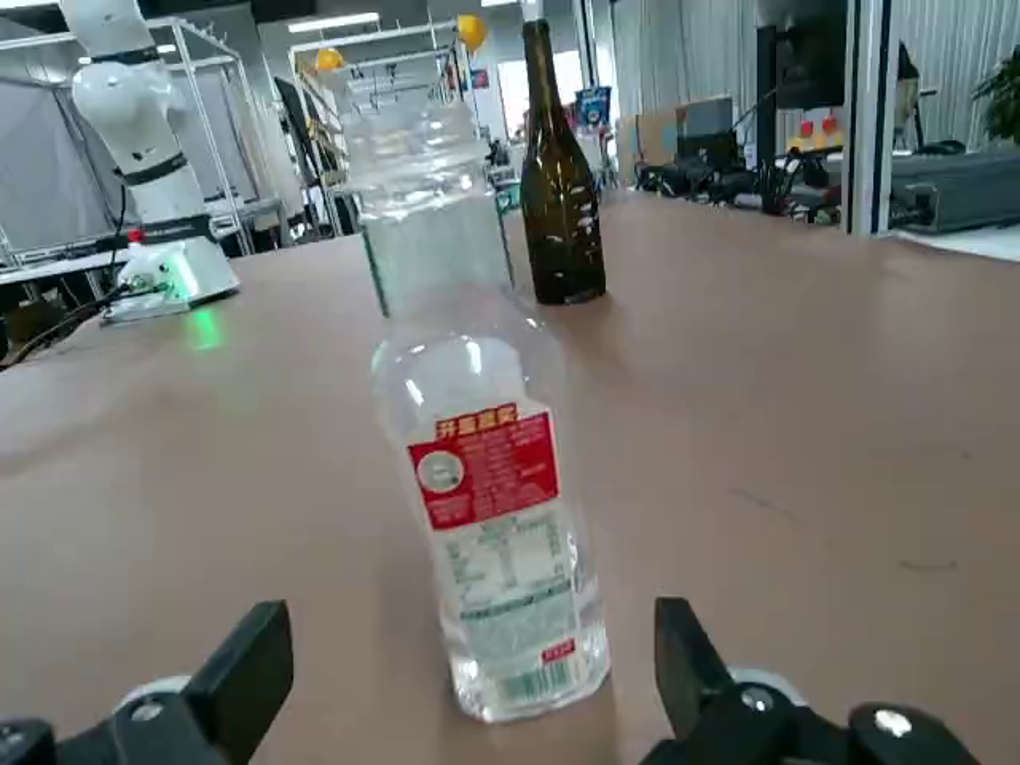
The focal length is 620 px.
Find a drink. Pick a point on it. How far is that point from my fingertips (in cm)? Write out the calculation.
Where the fingertips would meet: at (478, 601), depth ≈ 15.6 cm
Drink: at (558, 184), depth ≈ 67.1 cm
Forward = object depth - fingertip depth = 67.1 - 15.6 = 51.5 cm
Right of the fingertips ≈ 5.9 cm
Down from the fingertips ≈ -27.4 cm
Total distance = sqrt(forward^2 + right^2 + down^2) = sqrt(51.5^2 + 5.9^2 + (-27.4)^2) = 58.6 cm
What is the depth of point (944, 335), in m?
0.461
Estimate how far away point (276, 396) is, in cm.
58.3
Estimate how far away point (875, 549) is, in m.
0.266
